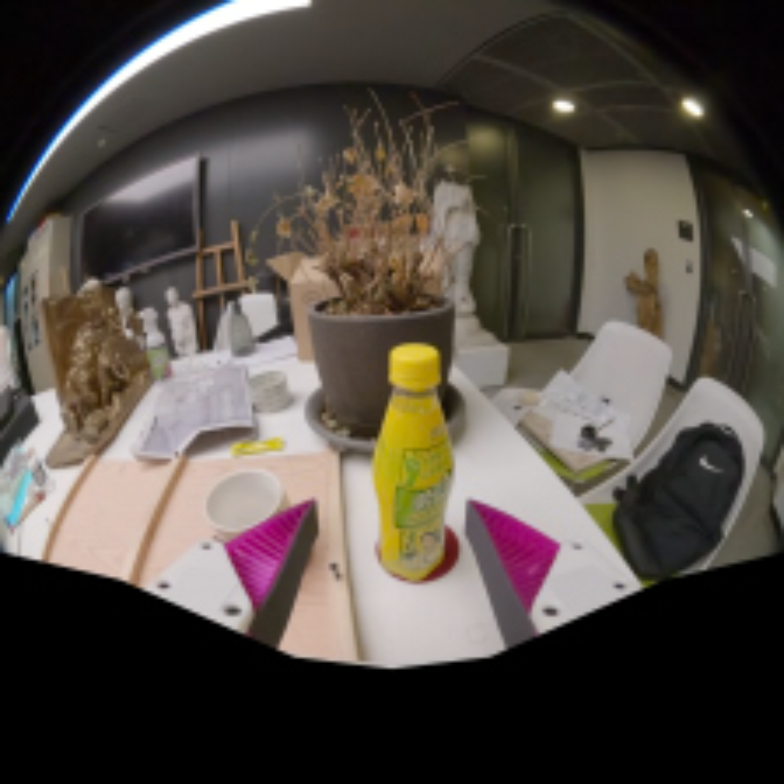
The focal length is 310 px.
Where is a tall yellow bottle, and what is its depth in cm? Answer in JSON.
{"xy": [411, 460], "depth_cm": 19.7}
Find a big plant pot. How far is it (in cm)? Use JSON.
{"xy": [348, 351], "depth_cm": 39.5}
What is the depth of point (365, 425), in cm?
45.5
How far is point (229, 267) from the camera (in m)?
2.06
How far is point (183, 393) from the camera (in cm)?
64.0
